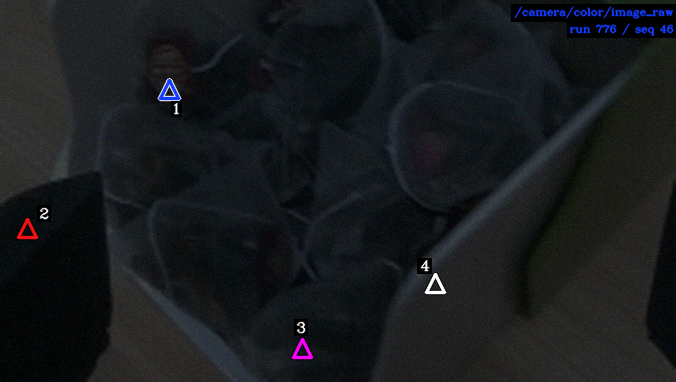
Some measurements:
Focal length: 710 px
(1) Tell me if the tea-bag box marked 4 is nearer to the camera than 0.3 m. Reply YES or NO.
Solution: YES.
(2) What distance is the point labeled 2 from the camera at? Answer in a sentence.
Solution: The point labeled 2 appears at a camera distance of 0.077 m.
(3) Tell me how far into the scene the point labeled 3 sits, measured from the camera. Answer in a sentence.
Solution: Looking through the camera, the point labeled 3 is about 0.160 m away.
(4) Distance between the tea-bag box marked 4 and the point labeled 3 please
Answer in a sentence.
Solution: The tea-bag box marked 4 and the point labeled 3 are 0.035 m apart.
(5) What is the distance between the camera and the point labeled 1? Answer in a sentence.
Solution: The range from the camera to the point labeled 1 is 0.213 m.
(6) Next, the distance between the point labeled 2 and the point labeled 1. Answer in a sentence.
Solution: The actual distance between the point labeled 2 and the point labeled 1 is close to 0.142 m.
